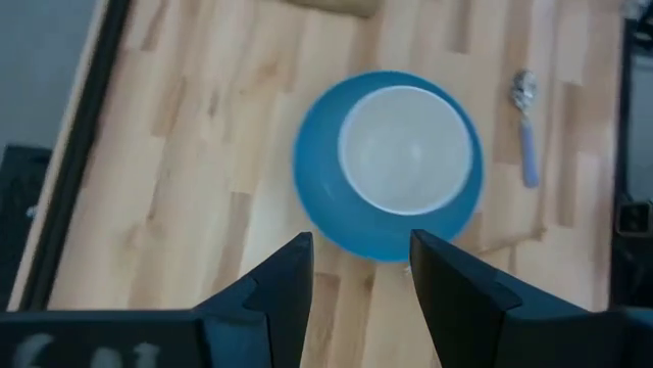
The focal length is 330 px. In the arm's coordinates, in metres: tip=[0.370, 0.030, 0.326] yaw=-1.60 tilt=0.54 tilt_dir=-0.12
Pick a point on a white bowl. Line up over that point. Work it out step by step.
White bowl: at (404, 141)
Going straight down, the gripper lands at: (325, 251)
Offset right in the picture ≈ 0.099 m
Offset up in the picture ≈ 0.138 m
Picture right, in the arm's axes = (cos(yaw), sin(yaw)) = (cos(-1.60), sin(-1.60)) = (-0.029, -1.000)
Picture up, in the arm's axes = (-sin(yaw), cos(yaw)) = (1.000, -0.029)
Move = offset right · picture right + offset up · picture up = 0.099 · (-0.029, -1.000) + 0.138 · (1.000, -0.029) = (0.135, -0.103) m
Target = tip + move = (0.370, 0.030) + (0.135, -0.103) = (0.505, -0.073) m
Distance to move = √(0.135² + (-0.103)²) = 0.170 m
Lined up before moving (within 0.02 m)? 0.170 ≥ 0.02, so no
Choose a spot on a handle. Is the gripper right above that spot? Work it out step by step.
Handle: at (529, 157)
Going straight down, the gripper lands at: (325, 251)
Offset right in the picture ≈ 0.285 m
Offset up in the picture ≈ 0.128 m
Picture right, in the arm's axes = (cos(yaw), sin(yaw)) = (cos(-1.60), sin(-1.60)) = (-0.029, -1.000)
Picture up, in the arm's axes = (-sin(yaw), cos(yaw)) = (1.000, -0.029)
Move = offset right · picture right + offset up · picture up = 0.285 · (-0.029, -1.000) + 0.128 · (1.000, -0.029) = (0.120, -0.289) m
Target = tip + move = (0.370, 0.030) + (0.120, -0.289) = (0.490, -0.259) m
Distance to move = √(0.120² + (-0.289)²) = 0.313 m
Lined up (within 0.02 m)? 0.313 ≥ 0.02, so no
